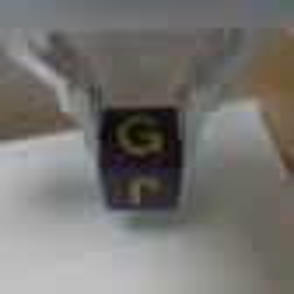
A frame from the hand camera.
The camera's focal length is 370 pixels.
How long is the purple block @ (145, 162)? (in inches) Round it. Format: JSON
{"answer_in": 2}
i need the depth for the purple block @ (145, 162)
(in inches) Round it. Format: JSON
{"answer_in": 7}
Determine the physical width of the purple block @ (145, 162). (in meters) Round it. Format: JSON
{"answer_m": 0.04}
